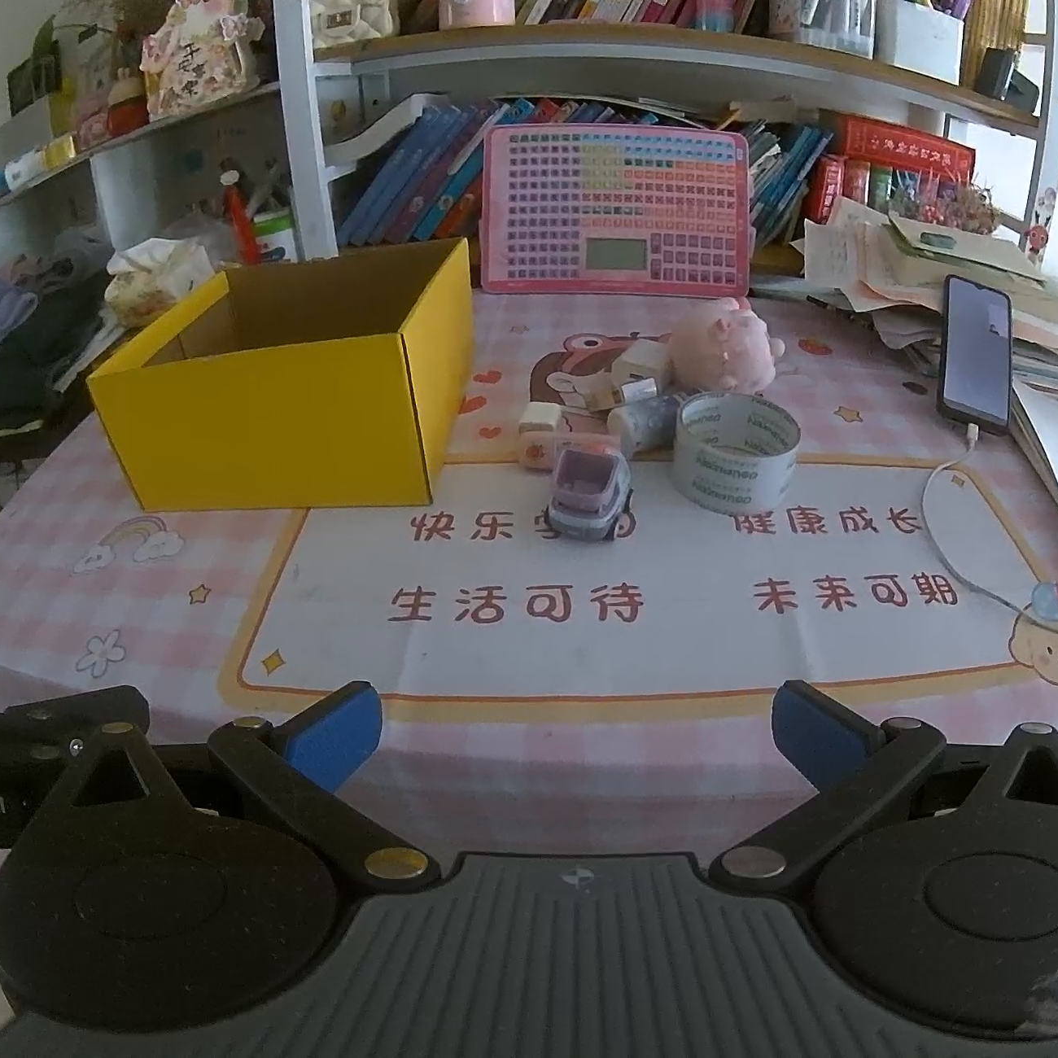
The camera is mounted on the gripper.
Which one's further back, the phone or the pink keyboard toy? the pink keyboard toy
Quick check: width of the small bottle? approx. 5 cm
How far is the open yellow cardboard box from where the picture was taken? approx. 33 cm
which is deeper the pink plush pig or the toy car the pink plush pig
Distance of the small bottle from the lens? approx. 41 cm
